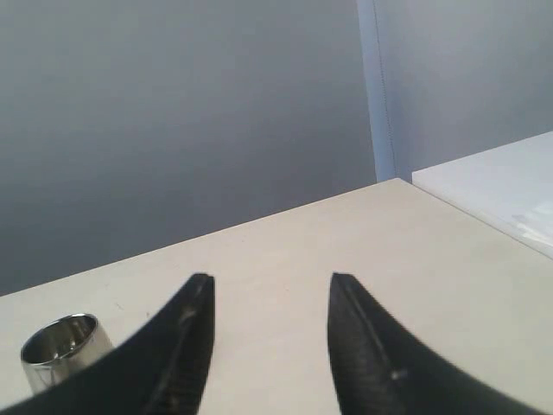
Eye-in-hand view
1. how much further back is point (276, 282) compared to point (338, 361)
(in centimetres)
41.9 cm.
2. Nearer to camera: point (274, 321), or point (83, 173)?
Point (274, 321).
3. Does point (508, 91) or point (25, 61) sit farther from the camera?
Point (508, 91).
4. Depth of point (107, 330) from the viewer? (in centimetres)
50.7 cm.
5. How far are point (508, 91) and point (274, 321) from each other? (in centimetres)
95.3 cm.
6. I want to know how far point (83, 173) is from point (25, 61). (in centimetres)
21.8 cm.
7. need distance point (276, 282) to point (107, 330)
(in centimetres)
20.7 cm.
